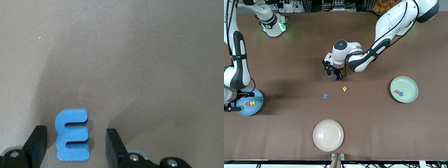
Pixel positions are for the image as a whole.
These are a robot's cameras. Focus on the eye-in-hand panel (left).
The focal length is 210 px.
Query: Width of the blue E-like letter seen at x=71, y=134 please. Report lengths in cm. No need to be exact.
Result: 2 centimetres, roughly.
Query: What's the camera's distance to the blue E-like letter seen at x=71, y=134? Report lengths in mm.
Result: 149 millimetres, roughly.
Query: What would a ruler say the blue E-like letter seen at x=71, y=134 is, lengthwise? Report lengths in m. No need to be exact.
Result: It measures roughly 0.04 metres.
